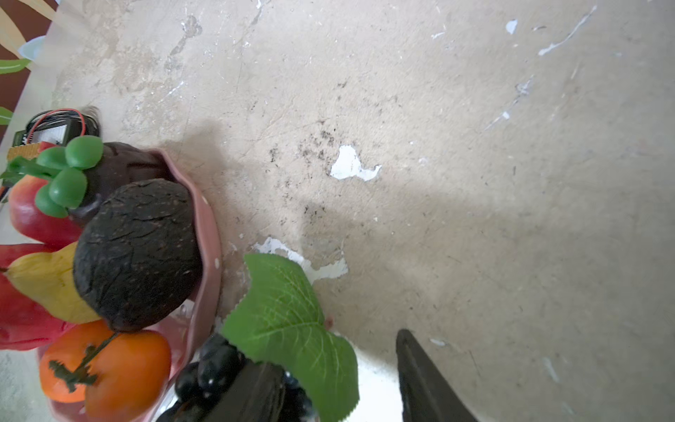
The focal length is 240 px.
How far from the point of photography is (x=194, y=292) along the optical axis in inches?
6.19

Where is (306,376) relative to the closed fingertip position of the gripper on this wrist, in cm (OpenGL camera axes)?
(-1.1, -0.4, 1.1)

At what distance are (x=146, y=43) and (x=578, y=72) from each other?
0.370 m

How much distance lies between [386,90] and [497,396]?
15.8 cm

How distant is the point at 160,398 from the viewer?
5.20 inches

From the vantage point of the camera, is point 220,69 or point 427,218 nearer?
point 427,218

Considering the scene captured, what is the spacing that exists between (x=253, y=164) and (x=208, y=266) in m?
0.073

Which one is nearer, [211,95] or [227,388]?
[227,388]

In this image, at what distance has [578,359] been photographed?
9.7cm

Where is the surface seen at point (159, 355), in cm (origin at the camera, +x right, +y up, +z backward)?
(-9.9, -7.6, -13.2)

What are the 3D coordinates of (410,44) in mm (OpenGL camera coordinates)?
(46, 96, -147)

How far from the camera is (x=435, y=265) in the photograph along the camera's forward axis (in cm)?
12.2

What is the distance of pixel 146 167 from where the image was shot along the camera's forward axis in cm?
16.1

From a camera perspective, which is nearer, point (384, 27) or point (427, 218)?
point (427, 218)

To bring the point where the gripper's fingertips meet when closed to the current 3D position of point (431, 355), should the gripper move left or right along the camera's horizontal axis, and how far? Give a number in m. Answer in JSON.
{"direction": "right", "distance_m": 0.046}

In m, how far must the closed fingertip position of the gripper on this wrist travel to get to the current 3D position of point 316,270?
0.054

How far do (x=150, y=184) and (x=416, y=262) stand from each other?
0.154 metres

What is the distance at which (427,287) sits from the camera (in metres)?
0.121

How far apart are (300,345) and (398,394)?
0.215 ft

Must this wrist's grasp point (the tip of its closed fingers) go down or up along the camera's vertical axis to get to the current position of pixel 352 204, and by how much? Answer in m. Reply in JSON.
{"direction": "up", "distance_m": 0.054}

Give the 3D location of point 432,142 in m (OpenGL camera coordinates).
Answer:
(0.054, 0.035, -0.132)

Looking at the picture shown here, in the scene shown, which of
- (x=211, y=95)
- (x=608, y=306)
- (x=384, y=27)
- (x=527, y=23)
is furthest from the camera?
(x=211, y=95)

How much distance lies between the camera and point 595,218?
10.3 cm

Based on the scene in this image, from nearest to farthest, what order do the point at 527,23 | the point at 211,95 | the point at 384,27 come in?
the point at 527,23 < the point at 384,27 < the point at 211,95

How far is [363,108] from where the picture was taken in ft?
0.495

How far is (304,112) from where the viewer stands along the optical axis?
167 mm

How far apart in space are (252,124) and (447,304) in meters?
0.172
